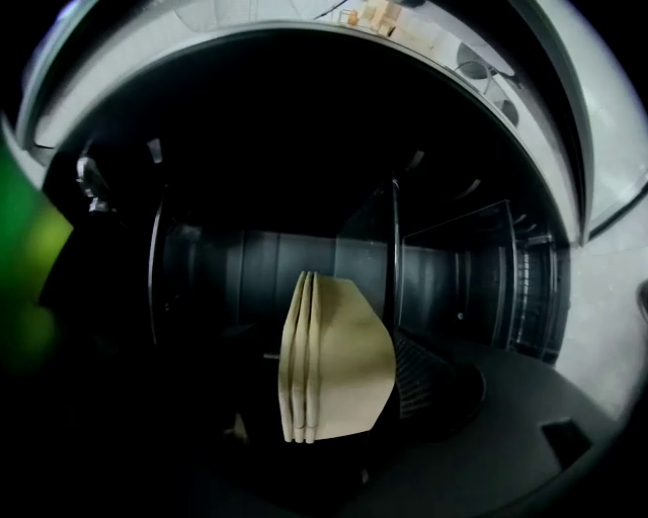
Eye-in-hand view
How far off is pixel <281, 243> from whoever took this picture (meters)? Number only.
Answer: 0.301
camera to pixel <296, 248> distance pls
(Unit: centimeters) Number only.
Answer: 30.4
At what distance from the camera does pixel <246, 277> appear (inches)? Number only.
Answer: 11.5
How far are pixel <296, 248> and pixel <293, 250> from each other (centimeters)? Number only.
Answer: 0.7
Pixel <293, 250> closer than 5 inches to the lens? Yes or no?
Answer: no
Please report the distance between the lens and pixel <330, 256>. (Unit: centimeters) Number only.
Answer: 31.0
